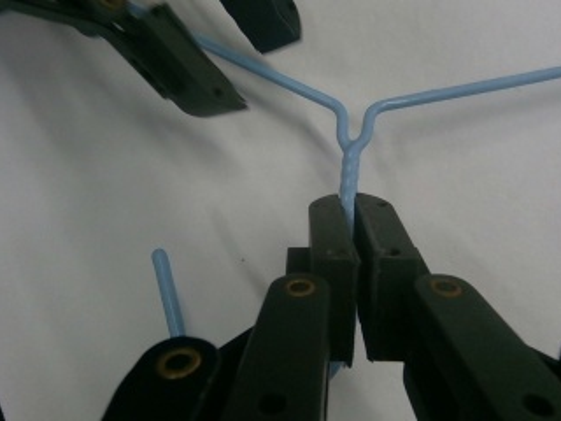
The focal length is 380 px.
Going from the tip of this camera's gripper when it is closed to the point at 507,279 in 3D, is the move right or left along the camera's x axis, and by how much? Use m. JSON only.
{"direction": "right", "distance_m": 0.065}

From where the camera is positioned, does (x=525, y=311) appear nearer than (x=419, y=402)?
No

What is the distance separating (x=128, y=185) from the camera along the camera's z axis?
6.19 inches

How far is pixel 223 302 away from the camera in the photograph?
0.459 feet

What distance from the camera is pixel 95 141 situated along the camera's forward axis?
16.4 centimetres

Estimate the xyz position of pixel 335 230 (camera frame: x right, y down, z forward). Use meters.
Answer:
(0.013, 0.005, 0.086)

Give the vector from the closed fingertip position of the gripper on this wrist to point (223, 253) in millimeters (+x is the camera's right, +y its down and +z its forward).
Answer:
(-39, 10, 34)

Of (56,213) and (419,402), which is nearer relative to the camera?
(419,402)

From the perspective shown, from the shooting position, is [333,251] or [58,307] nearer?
[333,251]

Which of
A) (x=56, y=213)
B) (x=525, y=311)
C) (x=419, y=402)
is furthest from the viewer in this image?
(x=56, y=213)

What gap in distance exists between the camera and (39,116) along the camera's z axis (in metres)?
0.170

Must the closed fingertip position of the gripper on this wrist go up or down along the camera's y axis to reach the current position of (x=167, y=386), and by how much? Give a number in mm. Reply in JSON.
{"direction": "down", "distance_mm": 16}

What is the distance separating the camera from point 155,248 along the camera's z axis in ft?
0.488

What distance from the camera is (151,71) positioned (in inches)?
4.69

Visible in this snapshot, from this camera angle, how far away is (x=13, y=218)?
15.8 centimetres

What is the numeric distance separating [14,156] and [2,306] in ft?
0.198

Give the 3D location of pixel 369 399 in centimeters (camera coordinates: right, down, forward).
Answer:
(3.0, 6.3, 12.6)

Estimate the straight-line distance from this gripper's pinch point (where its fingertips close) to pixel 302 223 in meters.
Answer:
0.036

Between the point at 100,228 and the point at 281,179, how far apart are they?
7.2cm

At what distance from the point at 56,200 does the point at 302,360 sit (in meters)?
0.142

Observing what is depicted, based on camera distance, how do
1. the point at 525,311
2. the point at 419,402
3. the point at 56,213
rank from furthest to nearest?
the point at 56,213 > the point at 525,311 > the point at 419,402

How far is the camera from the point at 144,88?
170 millimetres

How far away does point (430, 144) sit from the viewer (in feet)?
0.493

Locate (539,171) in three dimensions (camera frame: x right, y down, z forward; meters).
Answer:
(0.103, -0.016, 0.143)

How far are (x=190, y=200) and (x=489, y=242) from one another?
11.6 centimetres

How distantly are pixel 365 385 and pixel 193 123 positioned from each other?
0.121 m

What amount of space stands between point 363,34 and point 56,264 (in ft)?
0.519
